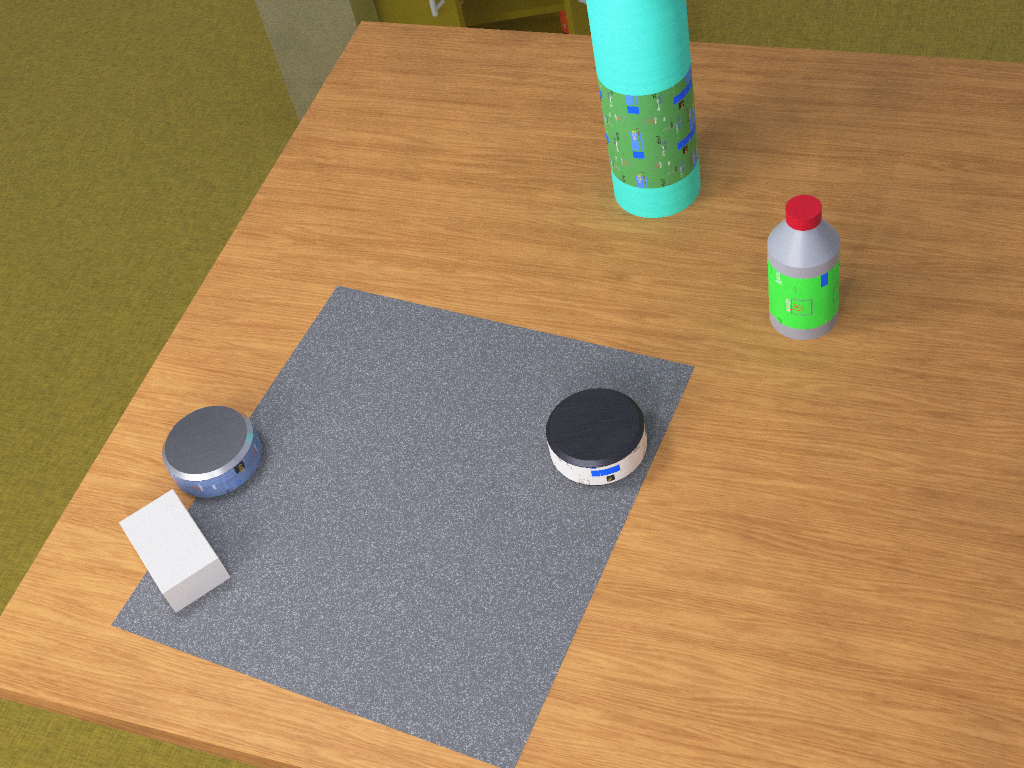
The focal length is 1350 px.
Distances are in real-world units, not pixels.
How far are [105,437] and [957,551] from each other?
5.989 feet

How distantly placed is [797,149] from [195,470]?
678mm

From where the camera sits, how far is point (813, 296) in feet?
3.846

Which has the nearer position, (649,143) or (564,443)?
(564,443)

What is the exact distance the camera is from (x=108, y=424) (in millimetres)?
2529

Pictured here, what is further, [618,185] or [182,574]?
[618,185]

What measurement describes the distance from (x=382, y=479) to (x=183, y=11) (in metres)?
2.504

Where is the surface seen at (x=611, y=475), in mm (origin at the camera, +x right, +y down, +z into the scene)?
(84, 77, 1139)

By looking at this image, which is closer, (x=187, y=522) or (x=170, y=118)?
(x=187, y=522)

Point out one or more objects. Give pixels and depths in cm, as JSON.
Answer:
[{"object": "box", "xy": [174, 550], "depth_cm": 114.3}]

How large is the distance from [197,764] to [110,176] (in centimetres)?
146.8

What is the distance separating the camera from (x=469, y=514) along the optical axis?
115.7cm

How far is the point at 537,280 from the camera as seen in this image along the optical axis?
4.329 feet

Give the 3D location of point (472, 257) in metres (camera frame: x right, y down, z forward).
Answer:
(-0.040, -0.127, 1.355)

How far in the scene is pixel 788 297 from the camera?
1.180m

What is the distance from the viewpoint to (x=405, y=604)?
3.643 feet

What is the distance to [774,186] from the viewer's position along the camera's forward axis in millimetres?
1347

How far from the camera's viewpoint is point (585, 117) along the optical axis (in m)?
1.462
